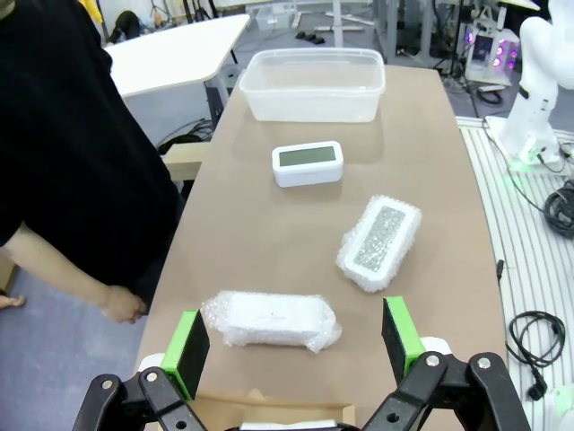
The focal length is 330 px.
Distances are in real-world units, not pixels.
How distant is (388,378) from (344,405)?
0.245 feet

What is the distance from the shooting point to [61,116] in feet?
1.396

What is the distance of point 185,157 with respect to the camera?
68.35 inches

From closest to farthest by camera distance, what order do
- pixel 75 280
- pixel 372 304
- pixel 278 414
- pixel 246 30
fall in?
pixel 278 414, pixel 372 304, pixel 75 280, pixel 246 30

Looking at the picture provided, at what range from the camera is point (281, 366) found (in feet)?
1.479

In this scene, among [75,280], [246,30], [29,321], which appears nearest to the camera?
[75,280]

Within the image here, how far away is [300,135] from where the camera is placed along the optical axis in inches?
28.64

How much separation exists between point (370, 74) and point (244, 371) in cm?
73.2

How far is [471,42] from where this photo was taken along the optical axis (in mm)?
1947

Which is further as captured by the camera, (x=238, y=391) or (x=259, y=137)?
(x=259, y=137)

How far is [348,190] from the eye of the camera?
0.620 meters

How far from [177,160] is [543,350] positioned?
5.913 ft

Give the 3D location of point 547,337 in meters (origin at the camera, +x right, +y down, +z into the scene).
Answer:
(0.551, 0.249, 0.508)

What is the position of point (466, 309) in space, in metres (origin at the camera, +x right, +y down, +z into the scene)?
(0.286, 0.143, 0.460)

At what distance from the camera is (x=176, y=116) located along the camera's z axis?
2.372 metres

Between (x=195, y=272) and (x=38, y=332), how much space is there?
5.632 ft

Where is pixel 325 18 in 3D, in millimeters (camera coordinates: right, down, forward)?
(393, -2241, 3125)

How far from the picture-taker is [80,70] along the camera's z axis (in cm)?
43.7

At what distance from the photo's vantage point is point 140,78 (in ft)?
3.441

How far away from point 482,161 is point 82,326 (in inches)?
77.12

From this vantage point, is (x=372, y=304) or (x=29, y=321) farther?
(x=29, y=321)

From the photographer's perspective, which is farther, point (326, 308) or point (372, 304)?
point (372, 304)

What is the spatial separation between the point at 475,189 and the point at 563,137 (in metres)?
0.653
